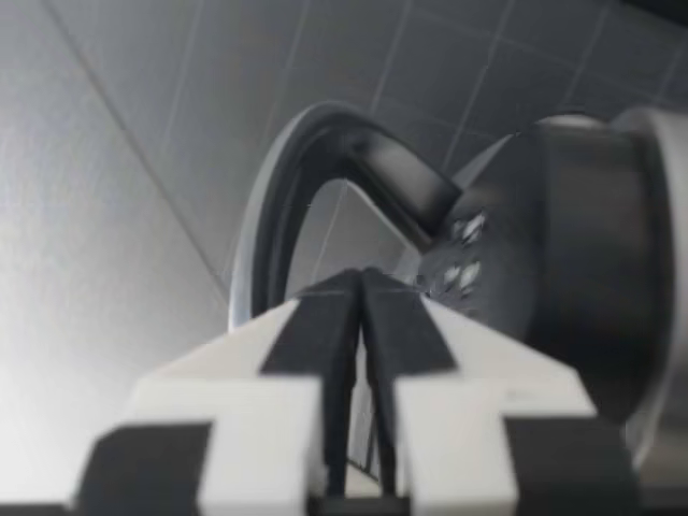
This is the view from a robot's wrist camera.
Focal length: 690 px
What is the Euclidean distance between the point at (14, 323) and the point at (559, 75), in centimetres?
Answer: About 33.0 cm
What is the Euclidean distance between the point at (520, 355) and the point at (119, 127), in centimetres?
Answer: About 31.7 cm
What is the Euclidean distance between the point at (180, 297) and the point at (114, 416), in centimetres?
Answer: About 9.4 cm
Give me the depth of the point at (190, 431). I need it in centimetres.
Answer: About 6.0 cm
